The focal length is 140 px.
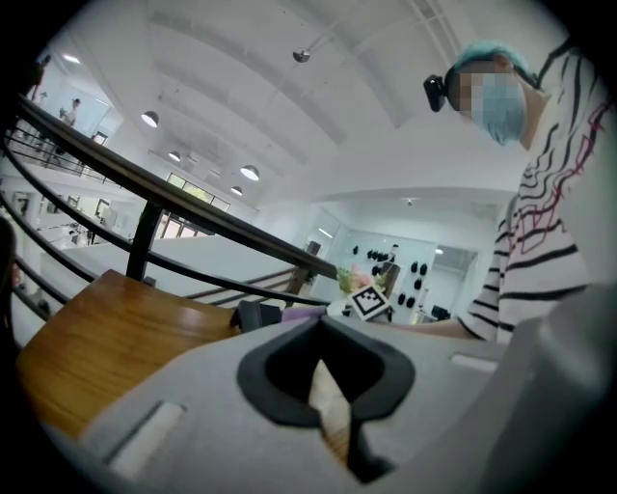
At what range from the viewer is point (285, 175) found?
4916 mm

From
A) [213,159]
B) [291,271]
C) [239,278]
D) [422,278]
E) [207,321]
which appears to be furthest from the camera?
[213,159]

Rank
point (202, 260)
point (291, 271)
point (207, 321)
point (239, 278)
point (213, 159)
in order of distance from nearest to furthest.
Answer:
point (207, 321)
point (202, 260)
point (239, 278)
point (291, 271)
point (213, 159)

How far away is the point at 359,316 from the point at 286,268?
2.329 metres

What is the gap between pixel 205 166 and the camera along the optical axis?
4.309 metres

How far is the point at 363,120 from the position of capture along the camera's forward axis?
8.135ft

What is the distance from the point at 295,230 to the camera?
3691mm

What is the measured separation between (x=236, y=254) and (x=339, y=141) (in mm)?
3610

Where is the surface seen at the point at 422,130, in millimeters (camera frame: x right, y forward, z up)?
(1858, 1749, 1999)

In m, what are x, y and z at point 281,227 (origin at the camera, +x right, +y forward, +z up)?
(-0.988, 4.215, 0.584)

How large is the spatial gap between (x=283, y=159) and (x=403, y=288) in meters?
5.187

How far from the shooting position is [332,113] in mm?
2610

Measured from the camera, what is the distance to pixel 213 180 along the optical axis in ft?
15.601

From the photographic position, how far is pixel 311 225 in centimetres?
382.5

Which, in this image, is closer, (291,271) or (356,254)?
(291,271)

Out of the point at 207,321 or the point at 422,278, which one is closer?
the point at 207,321

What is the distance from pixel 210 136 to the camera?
3471mm

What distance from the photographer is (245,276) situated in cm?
192.9

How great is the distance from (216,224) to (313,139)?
4077 millimetres

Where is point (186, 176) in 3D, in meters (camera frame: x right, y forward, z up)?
(-4.841, 4.141, 2.687)

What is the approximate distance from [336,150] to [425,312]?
4947mm

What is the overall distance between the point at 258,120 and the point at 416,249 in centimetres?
557.1
